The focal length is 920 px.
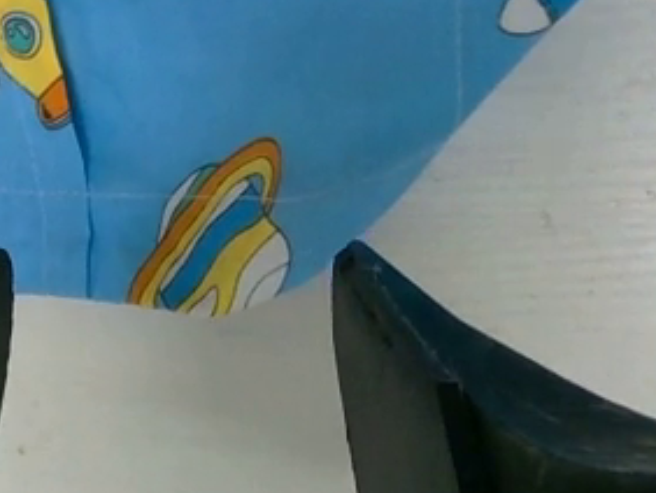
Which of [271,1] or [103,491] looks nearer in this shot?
[271,1]

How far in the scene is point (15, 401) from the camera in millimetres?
266

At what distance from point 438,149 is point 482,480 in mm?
135

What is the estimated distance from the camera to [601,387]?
8.74 inches

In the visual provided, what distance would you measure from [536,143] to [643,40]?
0.095ft

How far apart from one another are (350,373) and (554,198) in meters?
0.084

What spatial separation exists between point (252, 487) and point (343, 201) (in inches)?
3.65

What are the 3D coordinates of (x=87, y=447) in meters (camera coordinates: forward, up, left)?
(0.267, -0.058, 0.070)

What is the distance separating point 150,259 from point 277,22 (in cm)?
7.1

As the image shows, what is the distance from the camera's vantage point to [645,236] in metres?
0.203

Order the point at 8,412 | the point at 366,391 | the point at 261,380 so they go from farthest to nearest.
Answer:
the point at 8,412
the point at 261,380
the point at 366,391

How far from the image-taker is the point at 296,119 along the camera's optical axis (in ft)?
0.675

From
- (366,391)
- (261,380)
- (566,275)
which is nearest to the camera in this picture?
(366,391)

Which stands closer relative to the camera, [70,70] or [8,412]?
[70,70]

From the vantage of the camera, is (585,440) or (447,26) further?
(447,26)

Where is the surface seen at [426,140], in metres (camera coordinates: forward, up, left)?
(0.202, 0.023, -0.021)

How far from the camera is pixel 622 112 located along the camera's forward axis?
191mm

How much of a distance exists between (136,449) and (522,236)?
12.6 cm

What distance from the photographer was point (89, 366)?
25.3 cm

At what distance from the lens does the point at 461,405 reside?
86mm

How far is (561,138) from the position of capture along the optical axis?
196 millimetres

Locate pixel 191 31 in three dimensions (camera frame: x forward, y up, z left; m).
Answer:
(0.200, 0.048, 0.030)

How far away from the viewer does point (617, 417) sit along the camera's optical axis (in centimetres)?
8.6
